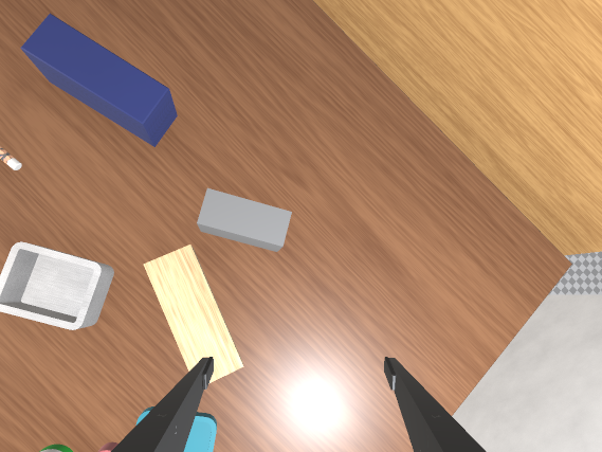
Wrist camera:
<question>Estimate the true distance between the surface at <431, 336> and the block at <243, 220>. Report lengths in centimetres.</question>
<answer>~28.0 centimetres.</answer>
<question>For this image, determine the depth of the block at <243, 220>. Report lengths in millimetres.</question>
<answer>~451 millimetres.</answer>
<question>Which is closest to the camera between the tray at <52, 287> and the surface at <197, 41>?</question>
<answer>The tray at <52, 287>.</answer>
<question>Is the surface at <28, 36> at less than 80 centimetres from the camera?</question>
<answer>Yes.</answer>
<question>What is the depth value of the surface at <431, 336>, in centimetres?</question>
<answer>~53.0 centimetres.</answer>
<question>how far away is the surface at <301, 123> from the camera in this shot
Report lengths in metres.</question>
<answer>~0.546 metres.</answer>
